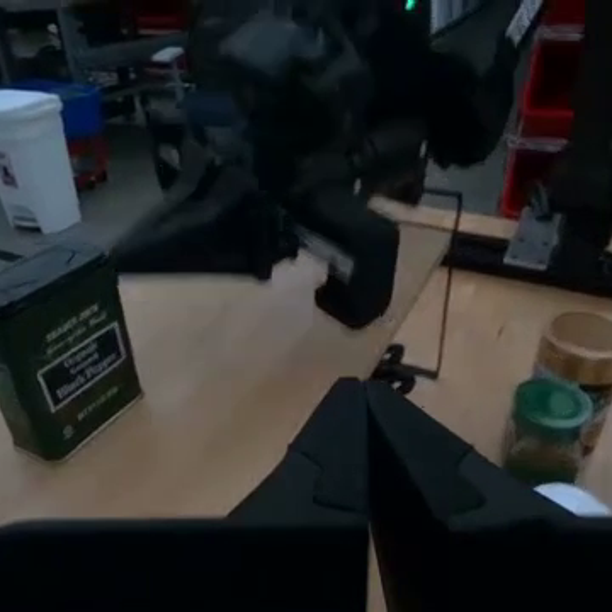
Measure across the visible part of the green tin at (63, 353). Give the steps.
Actual size ≈ 8.7 cm
Edges: (22, 256), (96, 430)
Size in the image = √((96 − 22)² + (430 − 256)²) = 189 px
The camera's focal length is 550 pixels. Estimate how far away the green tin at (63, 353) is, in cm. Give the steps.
Depth = focal length × actual size / size in the image = 550 × 8.7 / 189 = 25.3 cm
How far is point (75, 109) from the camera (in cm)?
279.6
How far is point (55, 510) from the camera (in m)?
0.22
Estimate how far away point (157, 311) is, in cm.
34.7
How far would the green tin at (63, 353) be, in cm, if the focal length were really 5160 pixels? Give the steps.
Depth = focal length × actual size / size in the image = 5160 × 8.7 / 189 = 237.5 cm
